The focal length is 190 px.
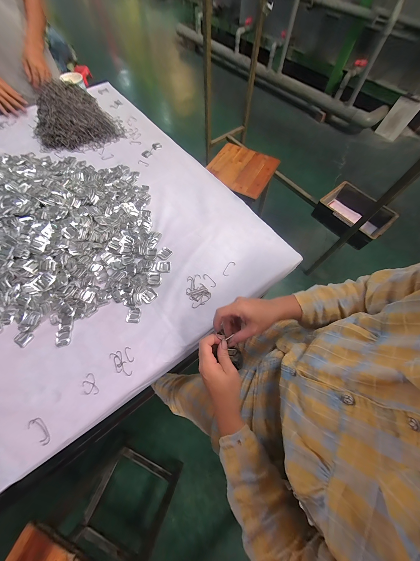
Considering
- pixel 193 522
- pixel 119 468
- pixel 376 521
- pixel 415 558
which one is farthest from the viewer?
pixel 119 468

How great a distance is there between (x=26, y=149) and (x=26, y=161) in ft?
0.403

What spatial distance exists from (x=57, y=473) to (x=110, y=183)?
3.843ft

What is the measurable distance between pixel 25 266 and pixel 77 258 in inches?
4.23

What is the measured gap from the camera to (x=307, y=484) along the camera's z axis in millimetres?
196

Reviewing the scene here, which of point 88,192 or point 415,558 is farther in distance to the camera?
point 88,192

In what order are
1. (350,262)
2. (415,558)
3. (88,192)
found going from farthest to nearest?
(350,262) → (88,192) → (415,558)

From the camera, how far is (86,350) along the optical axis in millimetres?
422

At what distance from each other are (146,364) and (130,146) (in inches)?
29.49

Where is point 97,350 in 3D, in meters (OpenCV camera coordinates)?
(-0.245, 0.153, 0.423)

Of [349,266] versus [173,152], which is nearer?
[173,152]

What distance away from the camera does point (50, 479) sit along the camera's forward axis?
0.795m

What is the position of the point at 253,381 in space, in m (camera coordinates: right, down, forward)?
(0.100, 0.230, 0.443)

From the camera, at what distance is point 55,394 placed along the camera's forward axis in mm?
388

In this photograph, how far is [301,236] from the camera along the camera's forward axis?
1488 millimetres

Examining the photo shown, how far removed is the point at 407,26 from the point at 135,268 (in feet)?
7.568

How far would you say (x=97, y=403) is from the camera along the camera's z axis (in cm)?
38.2

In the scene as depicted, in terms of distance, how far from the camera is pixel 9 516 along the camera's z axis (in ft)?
2.443

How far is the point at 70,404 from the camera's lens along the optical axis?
380 mm

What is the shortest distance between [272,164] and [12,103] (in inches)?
42.81

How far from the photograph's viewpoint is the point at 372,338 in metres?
0.241

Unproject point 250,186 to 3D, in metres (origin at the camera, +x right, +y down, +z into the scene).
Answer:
(0.179, -0.418, 0.863)
